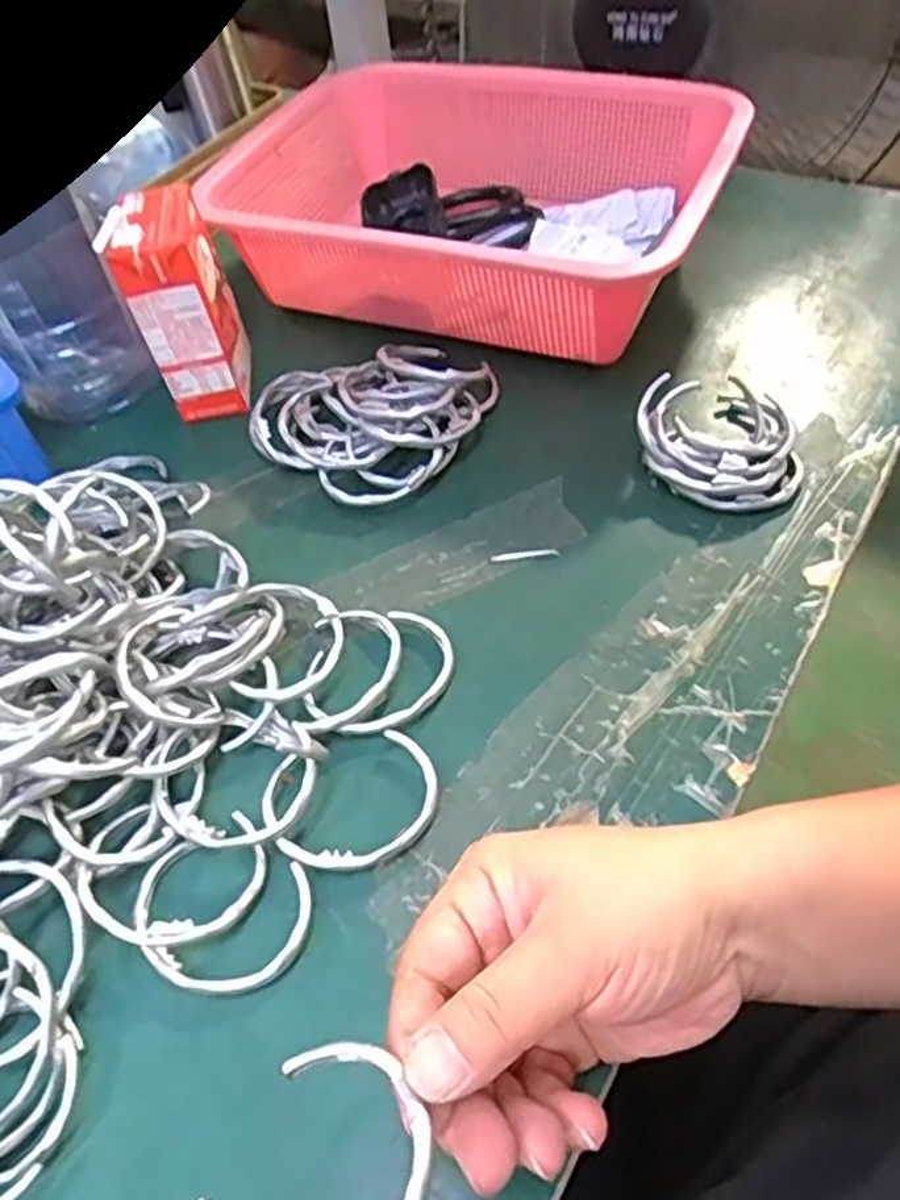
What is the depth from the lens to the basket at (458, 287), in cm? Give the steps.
Edge pixels: (195, 183), (699, 233)
Actual span across the line of sight ≈ 32.2 cm
Span in pixels = √((699 - 195)² + (233 - 183)²) = 506 px
Focal length ≈ 830 px
Distance = focal length · actual span / span in pixels = 830 · 32.2 / 506 = 52.8 cm
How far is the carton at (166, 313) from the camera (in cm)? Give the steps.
Edge pixels: (131, 193), (226, 415)
Actual span across the line of sight ≈ 13.7 cm
Span in pixels = √((226 - 131)² + (415 - 193)²) = 241 px
Distance = focal length · actual span / span in pixels = 830 · 13.7 / 241 = 47.2 cm
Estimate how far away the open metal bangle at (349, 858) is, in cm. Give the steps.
Edge pixels: (422, 749), (306, 867)
Actual span across the line of sight ≈ 6.5 cm
Span in pixels = √((422 - 306)² + (867 - 749)²) = 165 px
Distance = focal length · actual span / span in pixels = 830 · 6.5 / 165 = 32.7 cm
